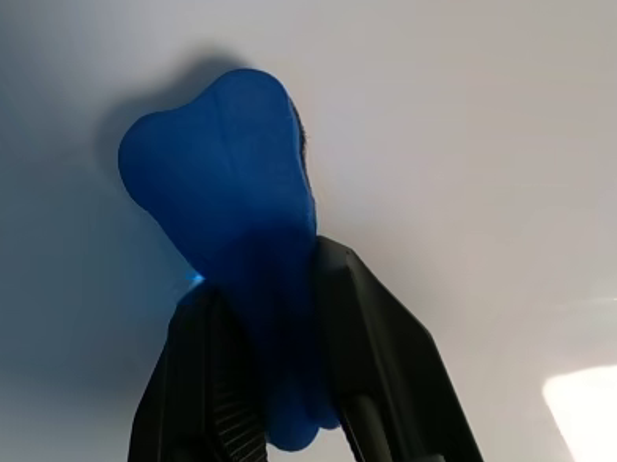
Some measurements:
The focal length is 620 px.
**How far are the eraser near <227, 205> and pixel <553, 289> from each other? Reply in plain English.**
About 85 mm, straight-line.

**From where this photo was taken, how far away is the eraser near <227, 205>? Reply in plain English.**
Close to 119 mm.

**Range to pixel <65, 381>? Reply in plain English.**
About 152 mm from the camera.

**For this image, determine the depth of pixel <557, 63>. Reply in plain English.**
Depth: 139 mm.

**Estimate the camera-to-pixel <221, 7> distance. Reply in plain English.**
131 mm, roughly.

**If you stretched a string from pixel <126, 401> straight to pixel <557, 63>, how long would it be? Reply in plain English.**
About 129 mm.

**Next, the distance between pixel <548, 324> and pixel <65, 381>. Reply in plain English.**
Approximately 121 mm.

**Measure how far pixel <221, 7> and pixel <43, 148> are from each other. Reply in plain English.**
About 51 mm apart.

